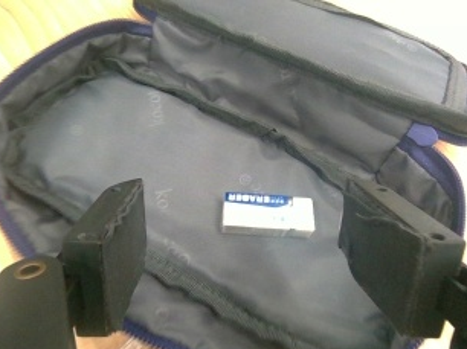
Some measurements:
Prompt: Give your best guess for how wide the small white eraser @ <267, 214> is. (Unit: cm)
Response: 1.9 cm

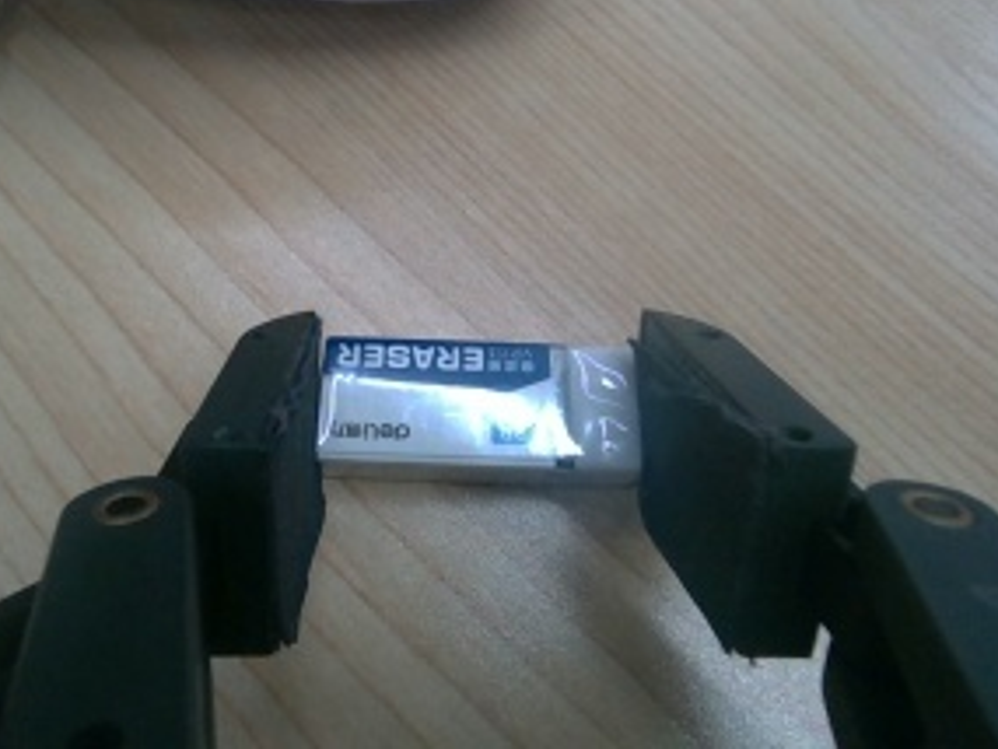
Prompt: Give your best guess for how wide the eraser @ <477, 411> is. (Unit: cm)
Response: 1.6 cm

